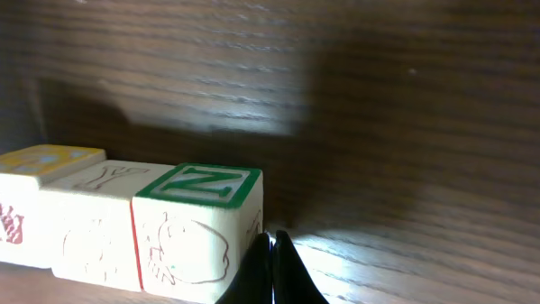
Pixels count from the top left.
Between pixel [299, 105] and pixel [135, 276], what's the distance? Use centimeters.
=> 6.7 cm
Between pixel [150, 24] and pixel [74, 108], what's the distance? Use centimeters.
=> 4.6 cm
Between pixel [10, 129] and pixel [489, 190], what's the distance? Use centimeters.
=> 17.4 cm
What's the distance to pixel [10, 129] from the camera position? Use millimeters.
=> Looks like 118 mm.
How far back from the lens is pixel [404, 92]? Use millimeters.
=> I'd say 81 mm.
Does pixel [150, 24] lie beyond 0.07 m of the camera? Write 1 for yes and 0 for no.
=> 1
